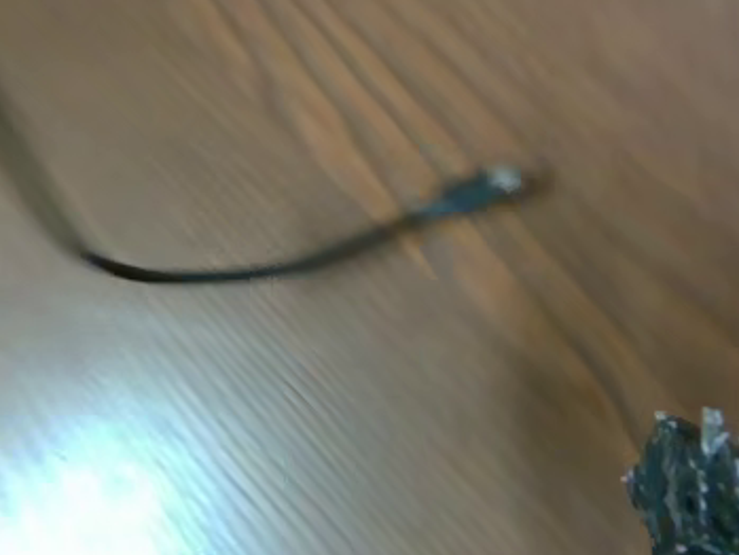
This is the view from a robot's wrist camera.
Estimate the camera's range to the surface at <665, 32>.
around 0.259 m

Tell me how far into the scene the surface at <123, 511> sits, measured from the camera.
around 0.239 m

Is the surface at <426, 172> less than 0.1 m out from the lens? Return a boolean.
false

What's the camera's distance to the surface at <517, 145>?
around 0.255 m

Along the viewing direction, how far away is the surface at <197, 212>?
around 0.261 m

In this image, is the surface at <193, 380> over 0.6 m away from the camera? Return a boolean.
false

